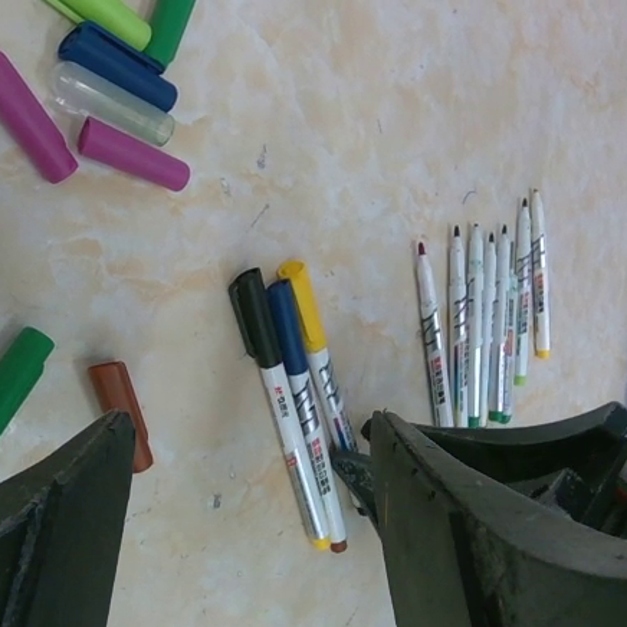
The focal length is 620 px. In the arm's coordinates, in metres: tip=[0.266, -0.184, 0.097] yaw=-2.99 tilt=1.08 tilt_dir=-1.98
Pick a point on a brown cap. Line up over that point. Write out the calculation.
Brown cap: pixel (111, 377)
Where the gripper would land: (74, 397)
Offset right in the image ≈ 0.008 m
Offset up in the image ≈ 0.008 m
Image right, in the arm's axes = (cos(yaw), sin(yaw)) = (cos(-2.99), sin(-2.99)) = (-0.989, -0.151)
Image up, in the arm's axes = (-sin(yaw), cos(yaw)) = (0.151, -0.989)
Move = offset right * image right + offset up * image up = 0.008 * (-0.989, -0.151) + 0.008 * (0.151, -0.989) = (-0.007, -0.009) m
New position = tip + move = (0.266, -0.184) + (-0.007, -0.009) = (0.259, -0.193) m
Distance to move = sqrt((-0.007)^2 + (-0.009)^2) = 0.011 m
Lined up before moving (within 0.02 m)? 0.011 < 0.02, so yes
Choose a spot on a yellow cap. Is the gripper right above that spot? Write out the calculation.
Yellow cap: pixel (292, 272)
Where the gripper would land: (74, 397)
Offset right in the image ≈ 0.099 m
Offset up in the image ≈ 0.049 m
Image right, in the arm's axes = (cos(yaw), sin(yaw)) = (cos(-2.99), sin(-2.99)) = (-0.989, -0.151)
Image up, in the arm's axes = (-sin(yaw), cos(yaw)) = (0.151, -0.989)
Move = offset right * image right + offset up * image up = 0.099 * (-0.989, -0.151) + 0.049 * (0.151, -0.989) = (-0.091, -0.063) m
New position = tip + move = (0.266, -0.184) + (-0.091, -0.063) = (0.175, -0.247) m
Distance to move = sqrt((-0.091)^2 + (-0.063)^2) = 0.111 m
Lined up (within 0.02 m)? 0.111 >= 0.02, so no
